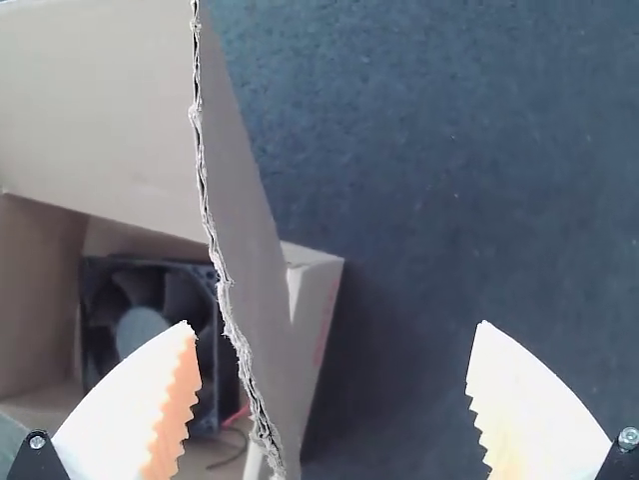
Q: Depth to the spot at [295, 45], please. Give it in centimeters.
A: 29.8 centimeters.
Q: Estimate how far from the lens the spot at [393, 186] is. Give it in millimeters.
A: 287 millimeters.
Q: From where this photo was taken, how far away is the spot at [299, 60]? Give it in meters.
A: 0.298 meters.
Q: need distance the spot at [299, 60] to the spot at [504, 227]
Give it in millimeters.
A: 147 millimeters.
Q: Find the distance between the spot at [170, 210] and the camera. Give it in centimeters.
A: 21.8 centimeters.
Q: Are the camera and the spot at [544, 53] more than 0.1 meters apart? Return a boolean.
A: True
